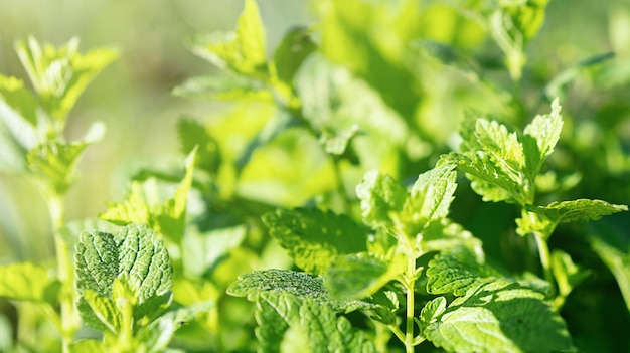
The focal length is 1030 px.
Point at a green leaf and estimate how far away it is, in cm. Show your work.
Position in the image: (291, 288)
Edge pixels: (237, 280), (373, 305)
Apparent size = sqrt((373 - 237)^2 + (305 - 280)^2) = 138 px
Physical size ≈ 5.3 cm
Distance = focal length * physical size / apparent size = 1030 * 5.3 / 138 = 39.6 cm
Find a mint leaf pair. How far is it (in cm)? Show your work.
Position in the image: (154, 213)
Edge pixels: (100, 218), (191, 187)
Apparent size = sqrt((191 - 100)^2 + (218 - 187)^2) = 96 px
Physical size ≈ 4.2 cm
Distance = focal length * physical size / apparent size = 1030 * 4.2 / 96 = 45.1 cm
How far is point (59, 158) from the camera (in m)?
0.476
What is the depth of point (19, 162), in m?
0.501
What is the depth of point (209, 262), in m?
0.493
